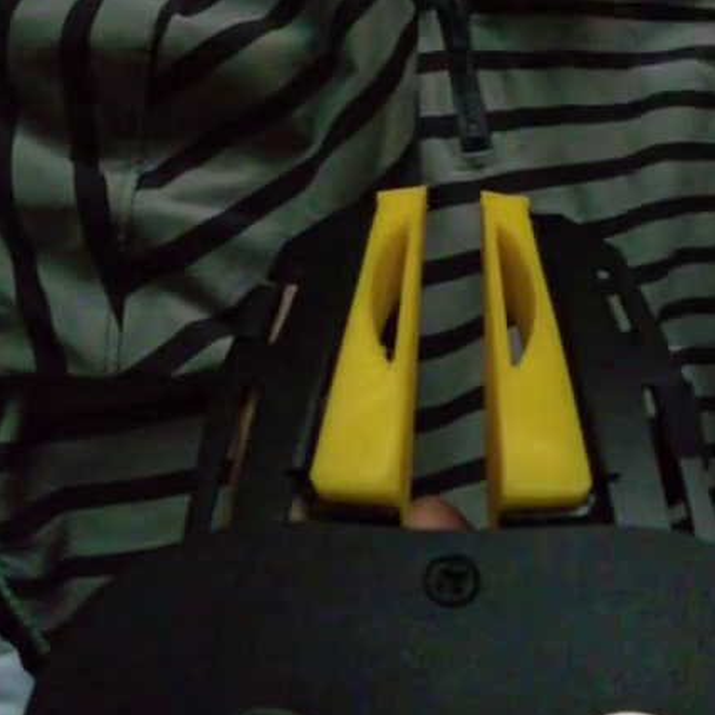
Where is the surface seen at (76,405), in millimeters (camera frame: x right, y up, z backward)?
(-105, -23, -166)

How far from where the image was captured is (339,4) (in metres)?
0.15

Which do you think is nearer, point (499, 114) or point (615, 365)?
point (615, 365)

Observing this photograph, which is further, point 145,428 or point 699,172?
point 699,172

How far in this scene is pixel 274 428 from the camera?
78 mm

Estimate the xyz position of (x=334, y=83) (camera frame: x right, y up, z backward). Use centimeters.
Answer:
(-1.3, 10.6, -16.6)

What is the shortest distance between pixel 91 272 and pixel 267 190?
0.07 metres

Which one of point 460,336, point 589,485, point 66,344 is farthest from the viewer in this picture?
point 460,336

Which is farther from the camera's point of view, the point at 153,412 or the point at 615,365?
the point at 153,412

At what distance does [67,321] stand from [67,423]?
0.04 meters

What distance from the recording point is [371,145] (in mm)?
173

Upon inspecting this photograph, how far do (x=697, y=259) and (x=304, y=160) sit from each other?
270 millimetres

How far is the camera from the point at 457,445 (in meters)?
0.22

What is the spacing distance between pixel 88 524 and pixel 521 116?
283mm

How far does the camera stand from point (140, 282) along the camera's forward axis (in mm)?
163

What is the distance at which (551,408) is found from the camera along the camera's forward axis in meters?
0.07

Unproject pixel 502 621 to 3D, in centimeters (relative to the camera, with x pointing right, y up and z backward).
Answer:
(1.5, -3.2, -5.1)

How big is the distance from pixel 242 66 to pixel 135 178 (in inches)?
2.27

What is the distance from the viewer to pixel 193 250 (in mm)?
169

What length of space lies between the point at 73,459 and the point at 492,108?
252mm

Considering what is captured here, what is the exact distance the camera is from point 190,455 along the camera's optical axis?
18.4cm

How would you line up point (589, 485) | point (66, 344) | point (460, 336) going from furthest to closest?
point (460, 336)
point (66, 344)
point (589, 485)

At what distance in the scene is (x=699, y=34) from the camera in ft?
0.72
